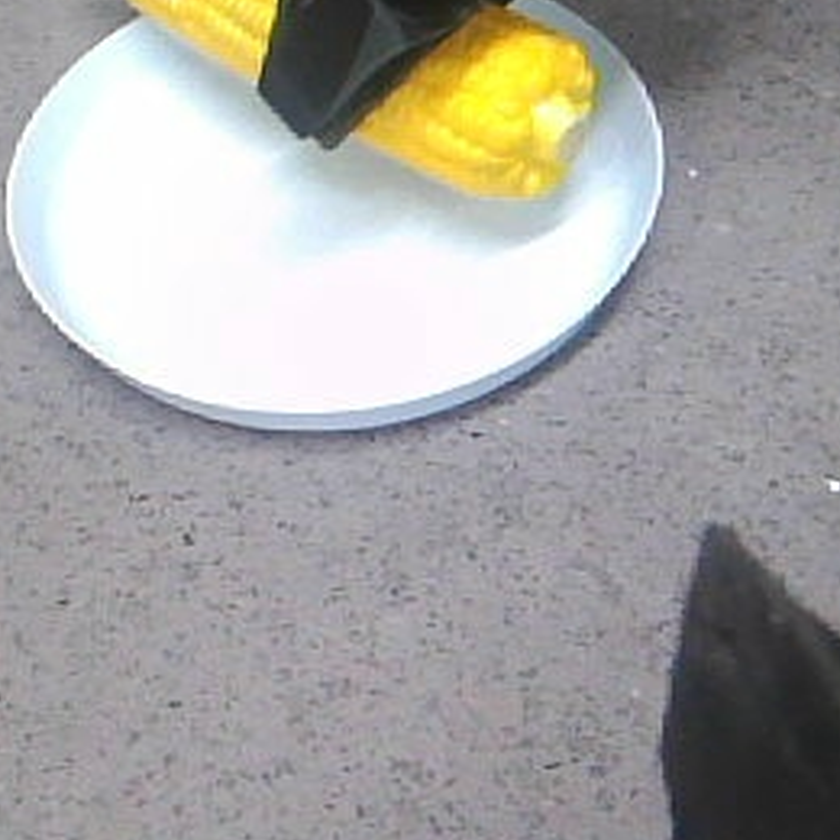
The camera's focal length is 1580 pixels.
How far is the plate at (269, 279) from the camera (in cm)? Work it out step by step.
Real size: about 17.6 cm
Edges: (12, 240), (660, 197)
Size in pixels = sqrt((660 - 12)^2 + (240 - 197)^2) = 649 px
Distance = focal length * real size / size in pixels = 1580 * 17.6 / 649 = 42.8 cm
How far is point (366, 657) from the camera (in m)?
0.360
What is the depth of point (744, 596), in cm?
10.3
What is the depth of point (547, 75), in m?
0.396
